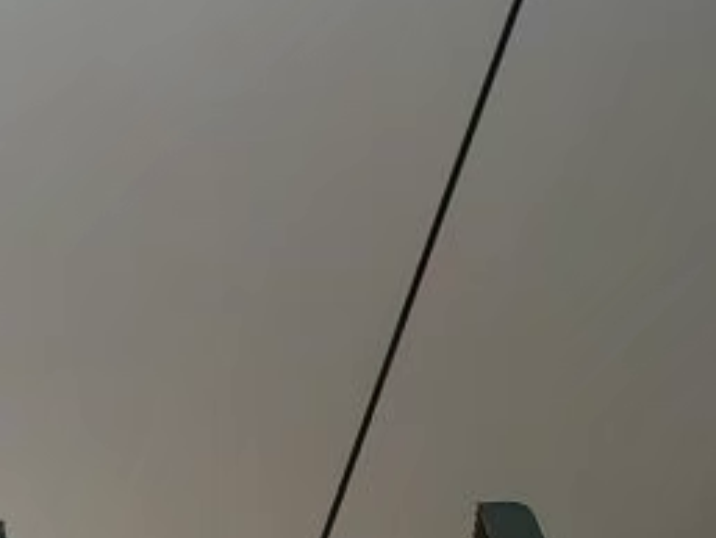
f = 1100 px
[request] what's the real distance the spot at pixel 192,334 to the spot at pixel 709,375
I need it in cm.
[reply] 26.8
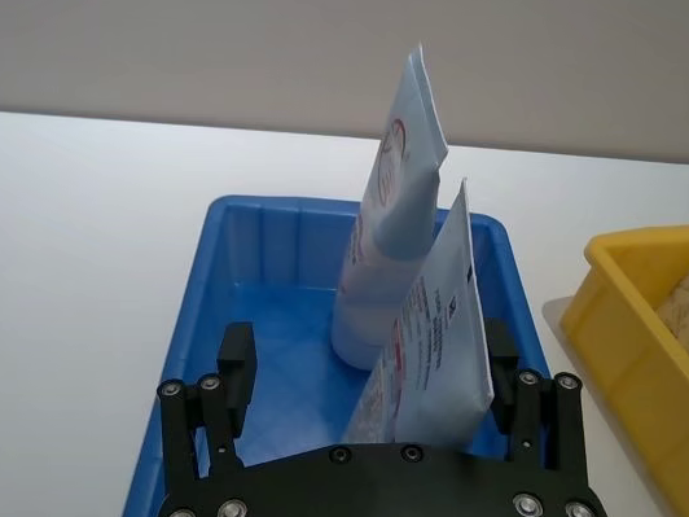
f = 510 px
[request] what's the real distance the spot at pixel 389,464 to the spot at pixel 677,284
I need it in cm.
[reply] 33.3
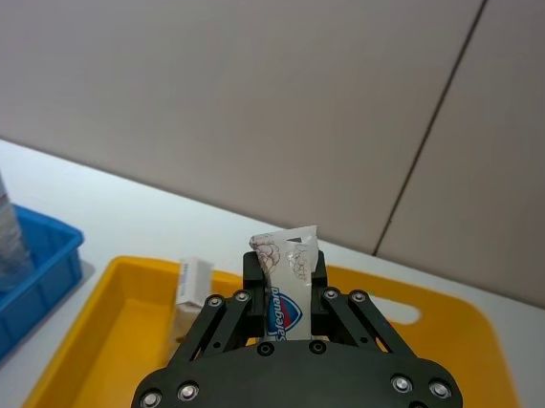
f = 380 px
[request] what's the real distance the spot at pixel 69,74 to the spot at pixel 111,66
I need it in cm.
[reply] 7.7
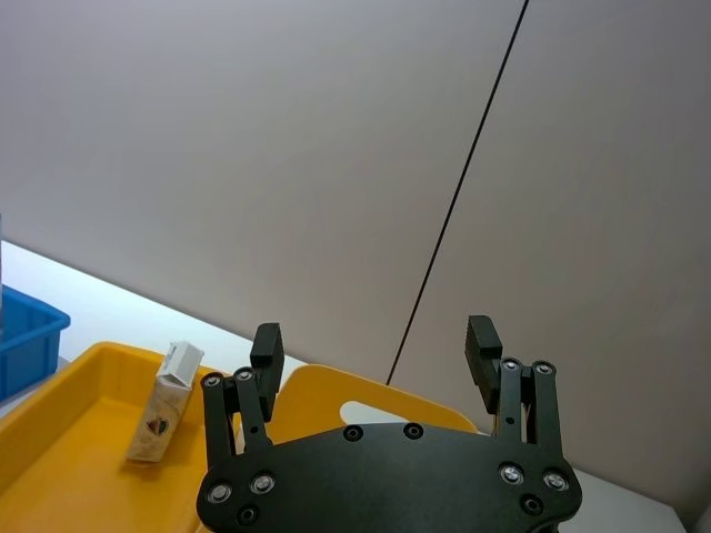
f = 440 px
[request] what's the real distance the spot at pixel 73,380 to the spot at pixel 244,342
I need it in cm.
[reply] 27.4
